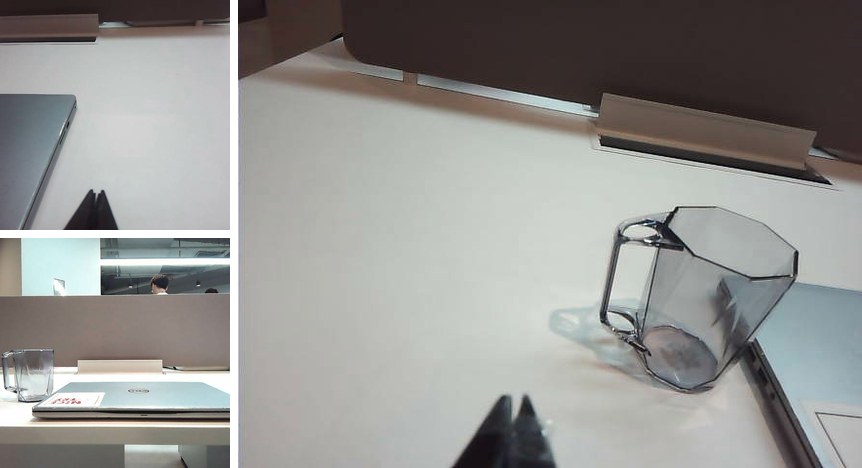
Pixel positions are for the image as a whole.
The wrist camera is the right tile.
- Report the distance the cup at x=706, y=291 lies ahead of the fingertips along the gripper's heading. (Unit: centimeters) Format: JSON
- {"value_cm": 14.7}
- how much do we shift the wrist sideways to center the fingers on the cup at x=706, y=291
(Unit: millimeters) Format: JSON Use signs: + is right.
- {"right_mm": 95}
